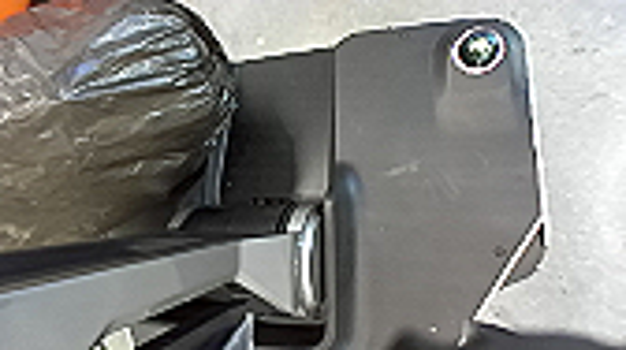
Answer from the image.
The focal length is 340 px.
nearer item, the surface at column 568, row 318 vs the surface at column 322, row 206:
The surface at column 322, row 206.
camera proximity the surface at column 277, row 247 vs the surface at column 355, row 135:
The surface at column 277, row 247.
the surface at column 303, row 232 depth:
336 millimetres.
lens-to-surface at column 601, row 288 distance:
556 millimetres.
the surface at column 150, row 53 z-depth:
288 millimetres.
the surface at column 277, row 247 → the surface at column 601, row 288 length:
583 millimetres.
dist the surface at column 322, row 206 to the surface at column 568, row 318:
507 millimetres.
